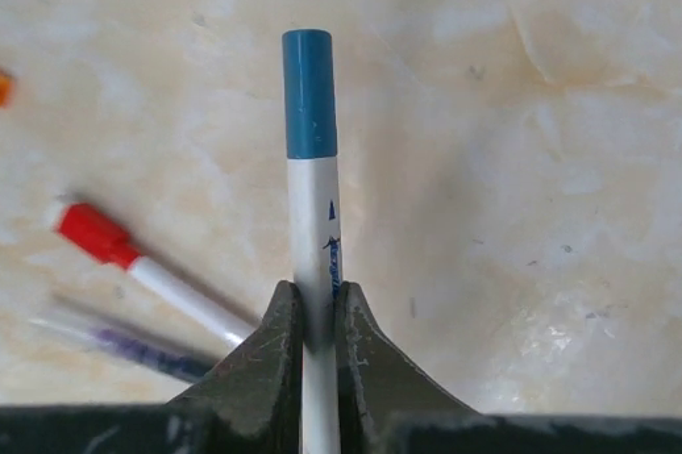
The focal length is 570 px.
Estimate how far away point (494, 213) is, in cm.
19.4
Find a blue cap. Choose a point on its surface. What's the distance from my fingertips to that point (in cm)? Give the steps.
Where the fingertips would meet: at (326, 295), depth ≈ 14.9 cm
Blue cap: at (307, 42), depth ≈ 13.2 cm
Ahead = object depth − fingertip depth = 13.2 − 14.9 = -1.7 cm
Right of the fingertips ≈ -0.4 cm
Down from the fingertips ≈ -6.1 cm
Straight-line distance = √(ahead² + right² + down²) = √((-1.7)² + (-0.4)² + (-6.1)²) = 6.3 cm
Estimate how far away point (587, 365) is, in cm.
19.4
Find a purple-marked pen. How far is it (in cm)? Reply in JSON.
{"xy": [98, 332], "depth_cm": 22.9}
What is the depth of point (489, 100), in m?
0.191
